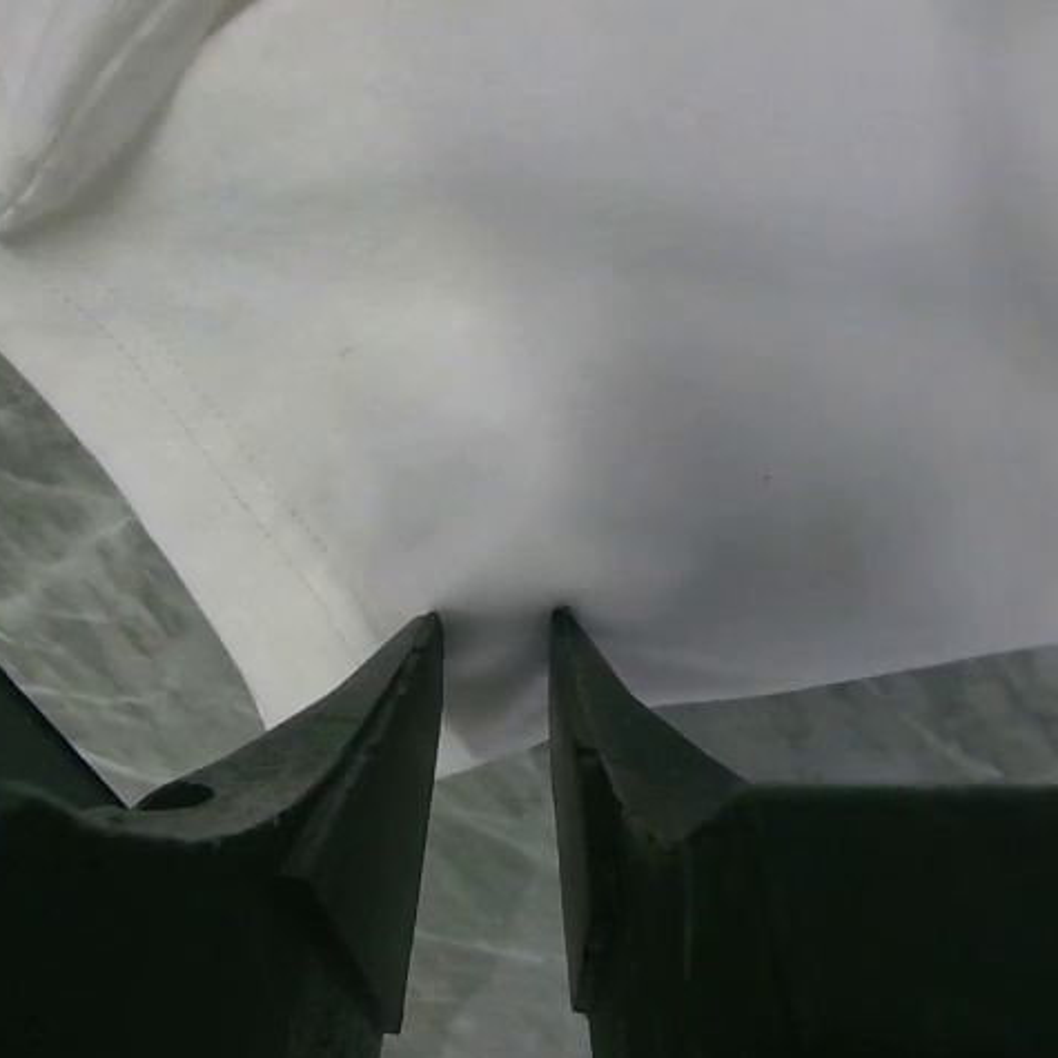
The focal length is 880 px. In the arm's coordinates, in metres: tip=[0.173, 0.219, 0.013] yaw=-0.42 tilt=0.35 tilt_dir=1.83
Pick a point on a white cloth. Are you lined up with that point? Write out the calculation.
White cloth: at (769, 335)
Going straight down, the gripper lands at: (495, 630)
Offset right in the image: about 0.037 m
Offset up in the image: about 0.056 m
Image right, in the arm's axes = (cos(yaw), sin(yaw)) = (cos(-0.42), sin(-0.42)) = (0.913, -0.408)
Image up, in the arm's axes = (-sin(yaw), cos(yaw)) = (0.408, 0.913)
Move = offset right * image right + offset up * image up = 0.037 * (0.913, -0.408) + 0.056 * (0.408, 0.913) = (0.057, 0.036) m
New position = tip + move = (0.173, 0.219) + (0.057, 0.036) = (0.230, 0.255) m
Length of the move = sqrt(0.057^2 + 0.036^2) = 0.067 m
Lined up (within 0.02 m)? 0.067 >= 0.02, so no
